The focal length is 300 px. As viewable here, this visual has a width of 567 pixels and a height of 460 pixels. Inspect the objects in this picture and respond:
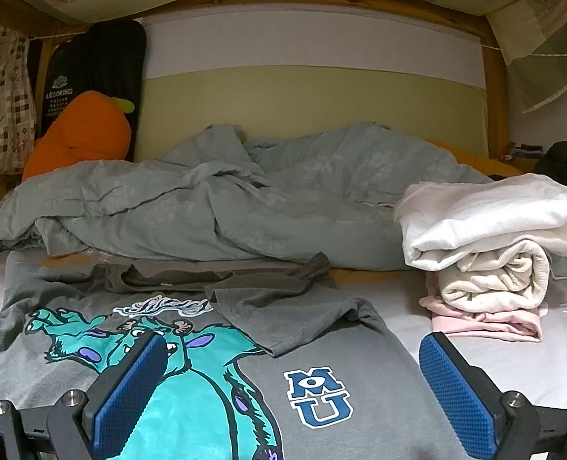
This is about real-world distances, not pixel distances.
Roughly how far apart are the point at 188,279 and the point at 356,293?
0.245 m

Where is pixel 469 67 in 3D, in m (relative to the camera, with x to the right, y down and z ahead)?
(0.805, -0.730, 1.009)

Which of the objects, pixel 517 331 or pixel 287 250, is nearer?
pixel 517 331

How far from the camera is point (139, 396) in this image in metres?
0.079

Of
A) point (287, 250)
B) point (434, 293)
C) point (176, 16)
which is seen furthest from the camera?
point (176, 16)

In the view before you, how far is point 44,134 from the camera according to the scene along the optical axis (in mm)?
859

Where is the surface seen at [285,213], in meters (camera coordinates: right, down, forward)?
(0.004, -0.030, 0.545)

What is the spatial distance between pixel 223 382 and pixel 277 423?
62 mm

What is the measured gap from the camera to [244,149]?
919mm

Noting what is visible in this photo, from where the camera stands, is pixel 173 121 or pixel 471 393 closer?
pixel 471 393

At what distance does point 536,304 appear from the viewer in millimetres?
234

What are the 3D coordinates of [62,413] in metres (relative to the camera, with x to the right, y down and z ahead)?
(-0.059, 0.047, 0.053)

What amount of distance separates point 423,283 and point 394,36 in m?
1.076

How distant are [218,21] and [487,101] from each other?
118.2 cm

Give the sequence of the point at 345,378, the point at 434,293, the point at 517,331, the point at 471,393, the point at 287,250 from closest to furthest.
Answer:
the point at 471,393
the point at 345,378
the point at 517,331
the point at 434,293
the point at 287,250

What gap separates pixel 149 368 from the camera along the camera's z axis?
90mm

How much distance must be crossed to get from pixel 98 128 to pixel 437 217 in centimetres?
107.7

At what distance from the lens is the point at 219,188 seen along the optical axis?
2.024ft

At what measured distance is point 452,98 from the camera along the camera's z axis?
1044mm

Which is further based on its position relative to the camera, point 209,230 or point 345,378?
point 209,230

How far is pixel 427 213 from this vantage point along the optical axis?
12.82 inches

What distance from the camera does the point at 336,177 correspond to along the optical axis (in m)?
0.773

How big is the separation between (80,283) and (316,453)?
0.402 metres
